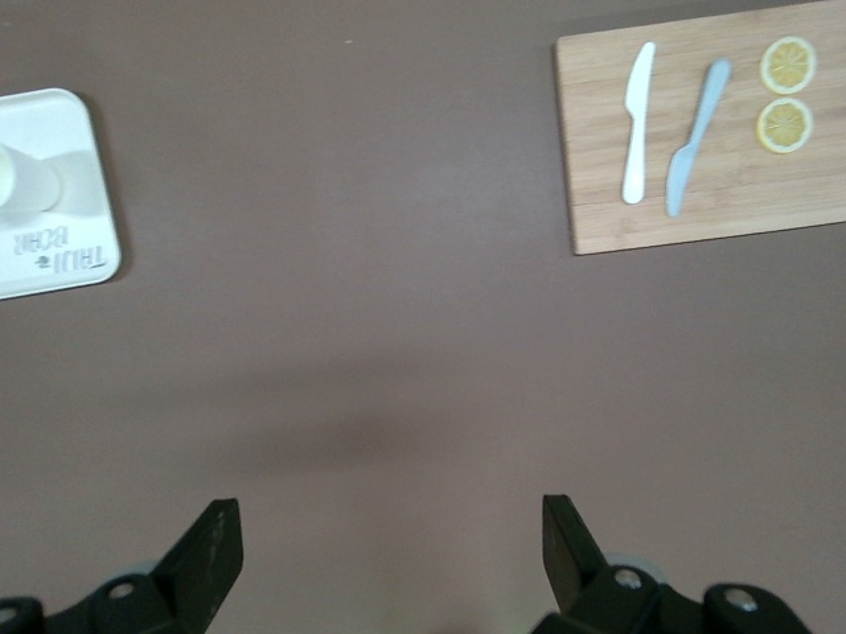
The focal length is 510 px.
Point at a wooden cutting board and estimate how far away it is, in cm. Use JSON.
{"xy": [744, 188], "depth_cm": 57.0}
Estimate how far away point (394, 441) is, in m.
0.619
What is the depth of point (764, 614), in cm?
9.1
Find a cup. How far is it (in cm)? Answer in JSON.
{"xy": [31, 188], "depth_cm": 54.6}
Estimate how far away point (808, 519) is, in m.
0.623
